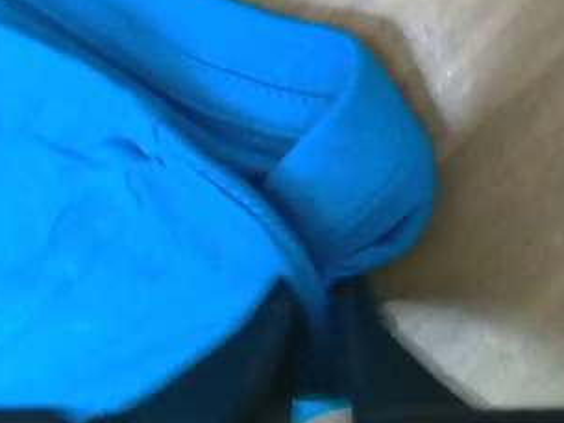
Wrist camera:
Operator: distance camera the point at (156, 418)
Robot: 7.9 cm
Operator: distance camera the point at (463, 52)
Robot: 12.5 cm
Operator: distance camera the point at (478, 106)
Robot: 12.8 cm
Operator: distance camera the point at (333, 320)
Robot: 13.5 cm
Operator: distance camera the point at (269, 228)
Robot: 13.8 cm
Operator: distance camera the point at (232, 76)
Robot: 14.2 cm
